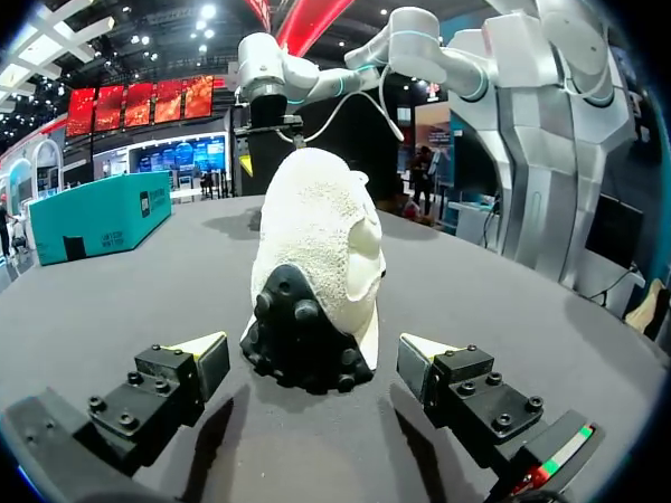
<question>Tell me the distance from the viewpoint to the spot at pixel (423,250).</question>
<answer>about 36.1 cm</answer>
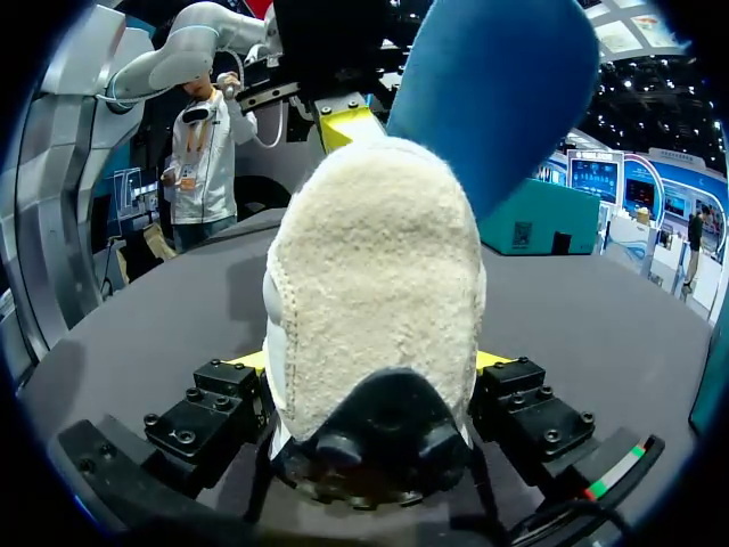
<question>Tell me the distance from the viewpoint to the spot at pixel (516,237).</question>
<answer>about 36.4 cm</answer>
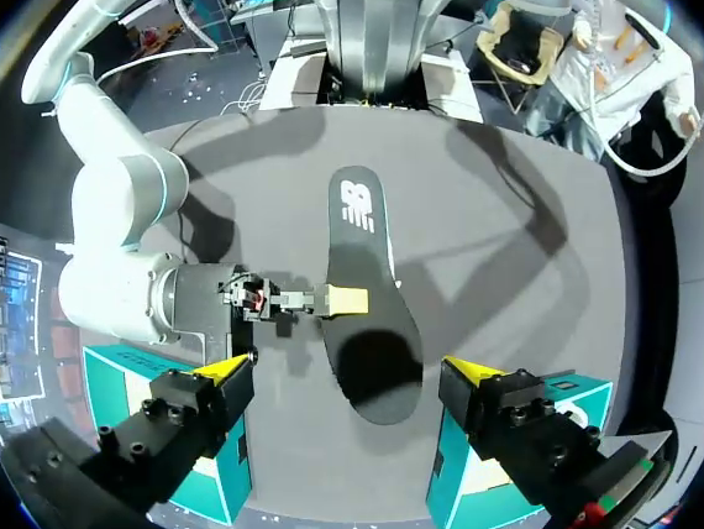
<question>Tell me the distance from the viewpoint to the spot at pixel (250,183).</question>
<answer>about 51.0 cm</answer>
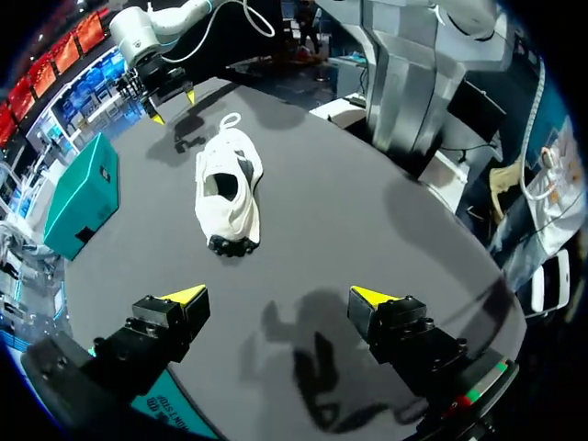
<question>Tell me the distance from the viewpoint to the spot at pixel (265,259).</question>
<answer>about 30.4 cm</answer>
